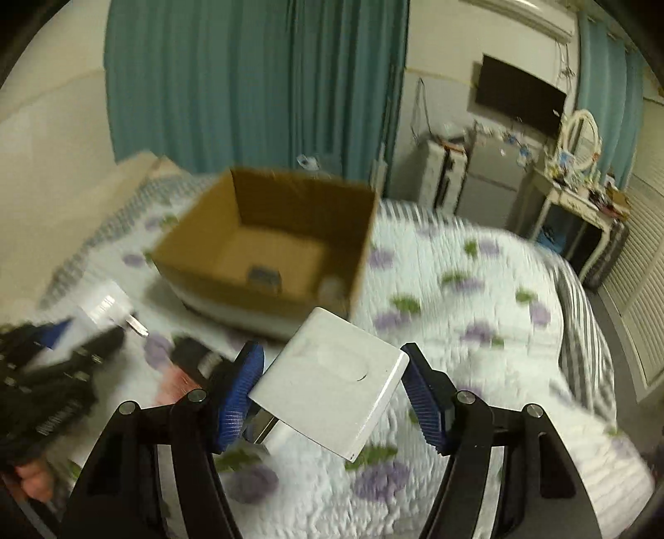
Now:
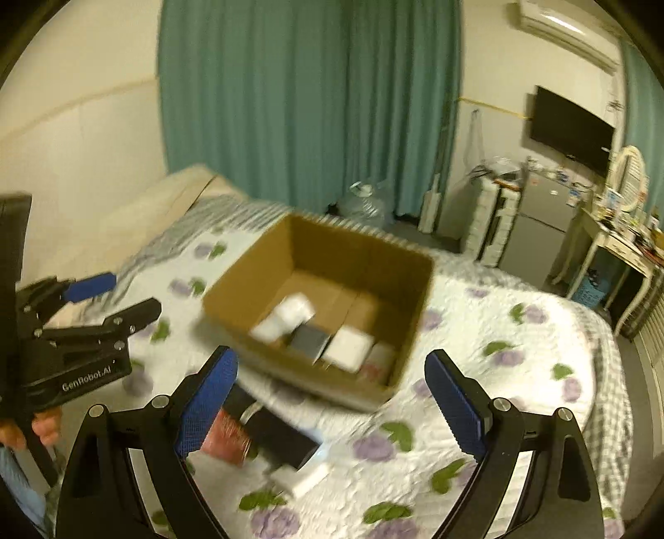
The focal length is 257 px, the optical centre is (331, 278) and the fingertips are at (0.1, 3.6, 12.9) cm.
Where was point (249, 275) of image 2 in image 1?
[197, 227]
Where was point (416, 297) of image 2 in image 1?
[362, 232]
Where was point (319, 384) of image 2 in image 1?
[276, 319]
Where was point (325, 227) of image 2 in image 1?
[267, 177]
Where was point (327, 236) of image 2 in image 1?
[269, 185]
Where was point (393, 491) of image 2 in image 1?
[371, 432]
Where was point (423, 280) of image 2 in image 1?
[368, 214]
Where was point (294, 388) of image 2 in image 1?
[249, 333]
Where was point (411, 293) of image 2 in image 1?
[358, 231]
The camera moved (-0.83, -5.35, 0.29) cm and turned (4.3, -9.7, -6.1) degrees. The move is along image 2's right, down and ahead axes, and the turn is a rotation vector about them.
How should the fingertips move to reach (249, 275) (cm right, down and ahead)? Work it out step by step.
Match in image 1: (197, 227)
Lens distortion: too large to triangulate
Estimated depth ~ 31.9 cm
Right of the camera ~ -10.5 cm
Down from the camera ~ -0.4 cm
Offset = (right, down, depth) - fingertips = (-10.5, -0.4, 31.9) - (0.1, 3.6, 12.9) = (-10.6, -4.0, 19.0) cm
Between the fingers? no
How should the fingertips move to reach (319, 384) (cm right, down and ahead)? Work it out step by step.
Match in image 1: (276, 319)
Lens distortion: too large to triangulate
Estimated depth ~ 23.9 cm
Right of the camera ~ -1.2 cm
Down from the camera ~ 10.5 cm
Offset = (right, down, depth) - fingertips = (-1.2, 10.5, 23.9) - (0.1, 3.6, 12.9) = (-1.3, 6.9, 11.0) cm
Between the fingers? no
